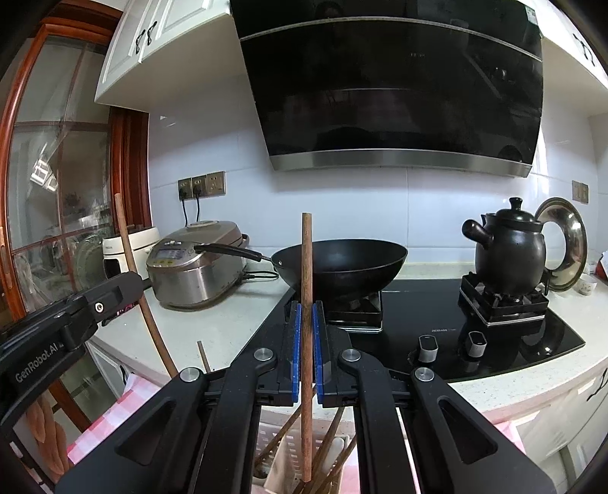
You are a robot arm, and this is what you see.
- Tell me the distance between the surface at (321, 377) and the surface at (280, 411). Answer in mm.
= 275
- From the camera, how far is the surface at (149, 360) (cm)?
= 37.0
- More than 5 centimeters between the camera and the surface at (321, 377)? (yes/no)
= yes
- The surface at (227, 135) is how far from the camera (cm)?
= 80.7
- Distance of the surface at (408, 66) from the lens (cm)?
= 40.8
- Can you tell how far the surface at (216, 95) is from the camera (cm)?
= 77.1
